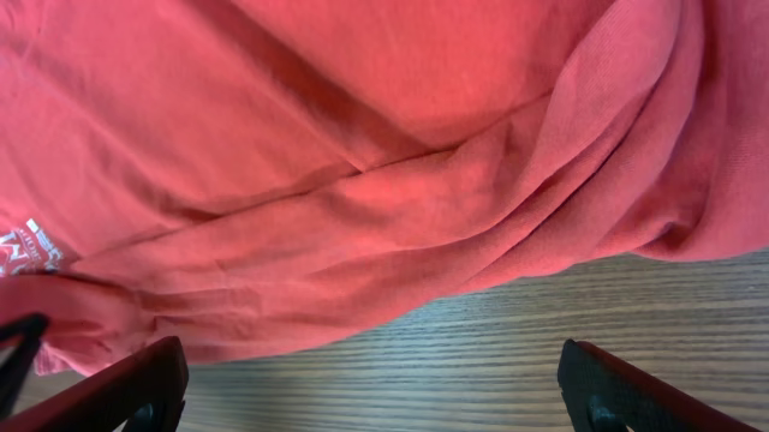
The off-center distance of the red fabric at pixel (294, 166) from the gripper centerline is 4.6 cm to the left.
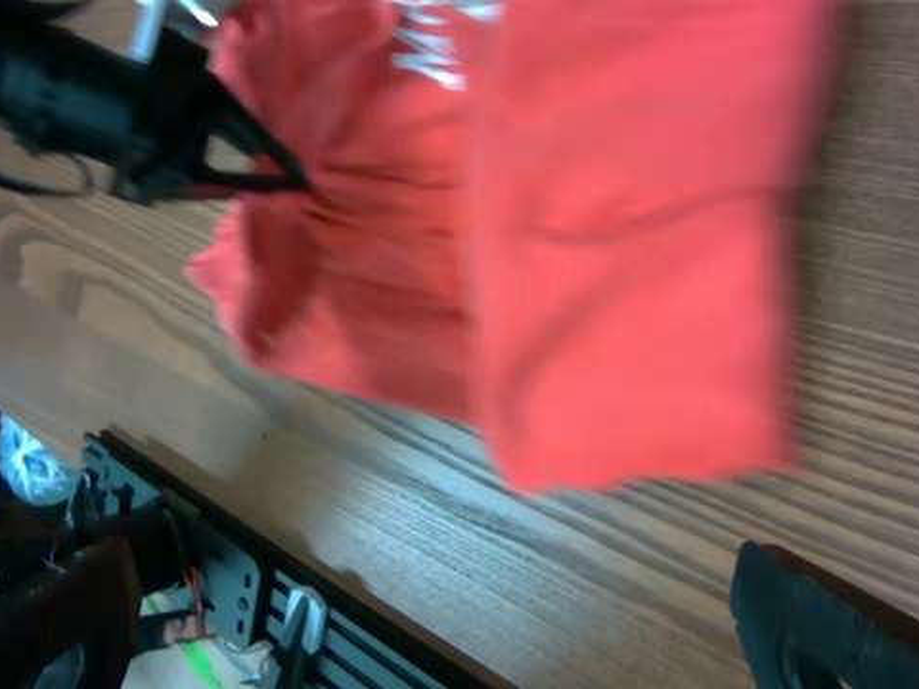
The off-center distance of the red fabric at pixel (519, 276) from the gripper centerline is 3.4 cm to the right.
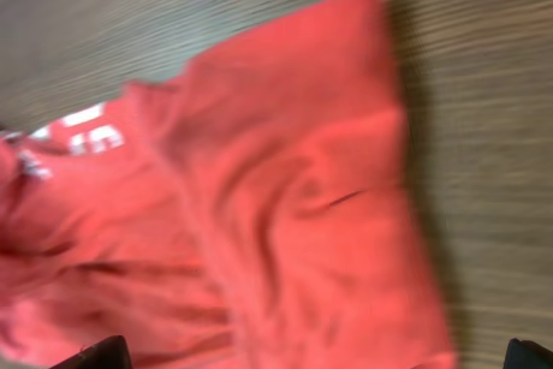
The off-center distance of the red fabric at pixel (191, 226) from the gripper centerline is 8.3 cm to the left.
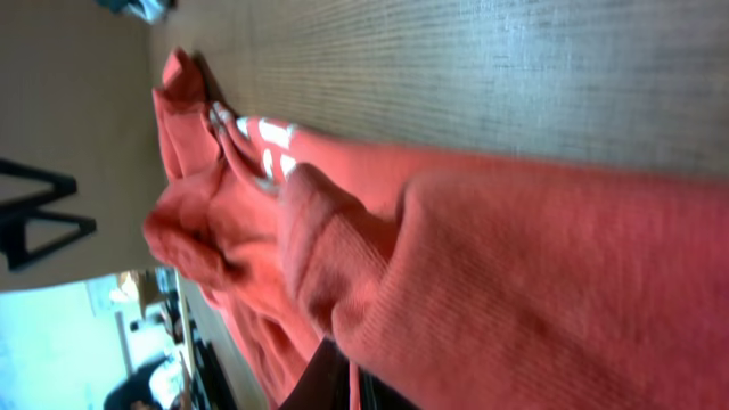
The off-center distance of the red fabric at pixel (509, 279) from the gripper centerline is 2.8 cm to the right.
